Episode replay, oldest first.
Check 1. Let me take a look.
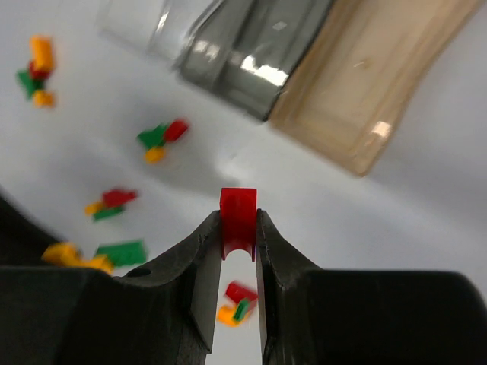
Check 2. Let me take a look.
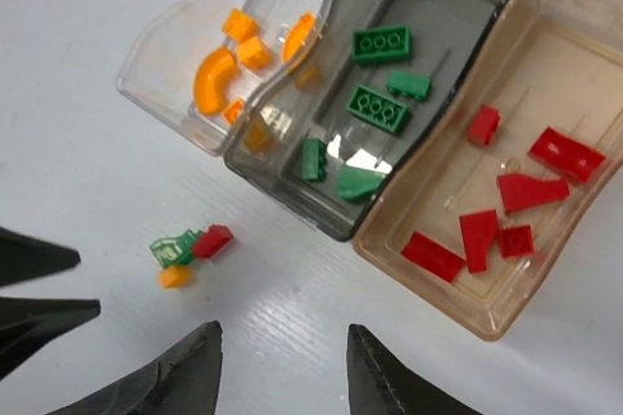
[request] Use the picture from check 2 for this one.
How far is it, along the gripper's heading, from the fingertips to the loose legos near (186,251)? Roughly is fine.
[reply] Approx. 14 cm
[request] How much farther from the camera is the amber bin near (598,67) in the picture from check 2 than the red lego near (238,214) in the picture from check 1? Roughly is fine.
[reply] 13 cm
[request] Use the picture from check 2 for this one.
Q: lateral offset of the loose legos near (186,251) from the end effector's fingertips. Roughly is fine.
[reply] 7 cm to the left
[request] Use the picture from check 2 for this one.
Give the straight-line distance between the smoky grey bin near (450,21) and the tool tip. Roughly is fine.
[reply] Approx. 23 cm
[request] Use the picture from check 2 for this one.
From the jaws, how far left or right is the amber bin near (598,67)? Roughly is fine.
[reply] 16 cm to the right
